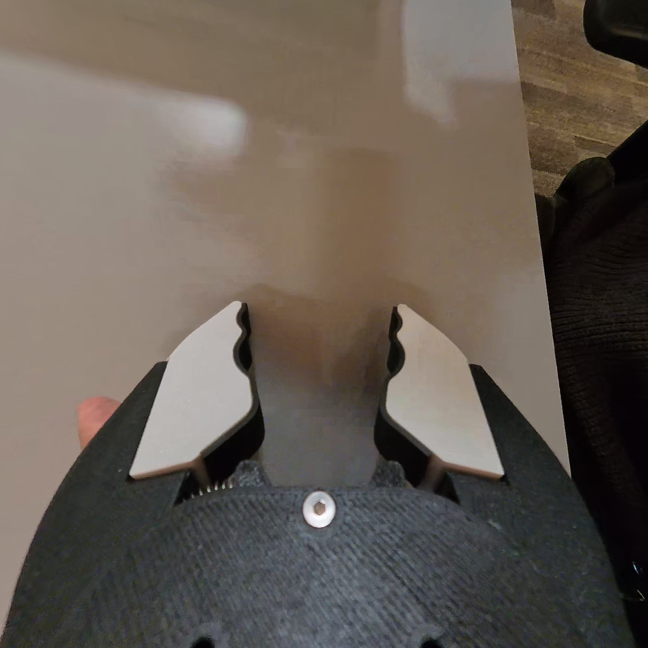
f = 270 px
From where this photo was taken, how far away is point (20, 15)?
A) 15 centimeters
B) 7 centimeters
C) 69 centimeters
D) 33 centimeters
A
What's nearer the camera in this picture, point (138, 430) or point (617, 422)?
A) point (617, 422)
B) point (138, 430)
B
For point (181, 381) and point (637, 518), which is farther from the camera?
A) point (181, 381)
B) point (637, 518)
B
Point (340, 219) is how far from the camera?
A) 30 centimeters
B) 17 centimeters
B
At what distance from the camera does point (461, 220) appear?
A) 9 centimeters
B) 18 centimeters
B
